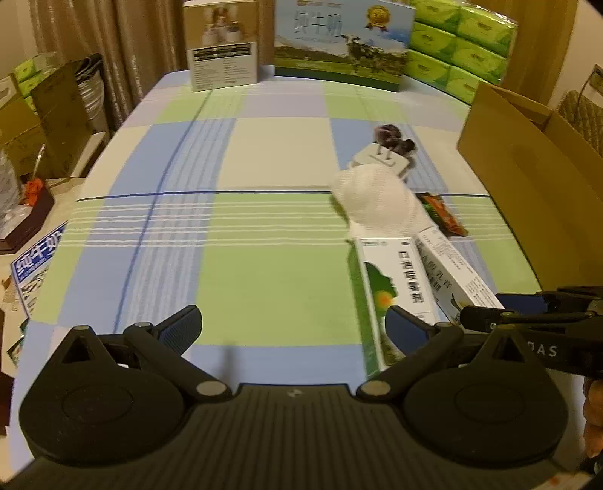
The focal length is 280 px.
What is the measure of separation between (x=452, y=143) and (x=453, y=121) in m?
0.097

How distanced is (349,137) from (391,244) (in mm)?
217

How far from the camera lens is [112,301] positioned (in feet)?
0.683

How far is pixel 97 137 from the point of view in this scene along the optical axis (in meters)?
0.996

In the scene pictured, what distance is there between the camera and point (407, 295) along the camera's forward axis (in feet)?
0.633

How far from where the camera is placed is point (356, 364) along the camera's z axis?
190mm

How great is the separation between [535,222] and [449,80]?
473mm

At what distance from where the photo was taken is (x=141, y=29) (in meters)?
0.941

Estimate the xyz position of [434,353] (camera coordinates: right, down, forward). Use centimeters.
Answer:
(4.3, 3.5, 7.3)

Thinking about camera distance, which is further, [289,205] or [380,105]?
[380,105]

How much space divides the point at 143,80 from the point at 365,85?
1.258 meters

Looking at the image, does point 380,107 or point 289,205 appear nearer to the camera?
point 289,205

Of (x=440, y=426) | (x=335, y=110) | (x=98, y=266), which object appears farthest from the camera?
(x=335, y=110)

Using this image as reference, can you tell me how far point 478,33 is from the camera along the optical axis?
385 millimetres

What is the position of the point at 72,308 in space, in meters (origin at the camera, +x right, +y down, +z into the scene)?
(-0.209, 0.065, 0.197)

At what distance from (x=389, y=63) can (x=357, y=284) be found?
482 mm

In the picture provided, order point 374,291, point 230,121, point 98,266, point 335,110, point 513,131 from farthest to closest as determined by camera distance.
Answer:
point 335,110
point 230,121
point 513,131
point 98,266
point 374,291

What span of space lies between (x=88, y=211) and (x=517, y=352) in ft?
1.288

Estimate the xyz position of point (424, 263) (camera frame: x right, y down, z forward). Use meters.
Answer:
(0.112, 0.020, 0.221)

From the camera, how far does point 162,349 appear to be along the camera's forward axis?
76 millimetres

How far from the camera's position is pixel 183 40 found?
1061mm

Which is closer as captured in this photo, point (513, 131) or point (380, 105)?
point (513, 131)

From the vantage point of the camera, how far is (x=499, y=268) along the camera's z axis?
248mm
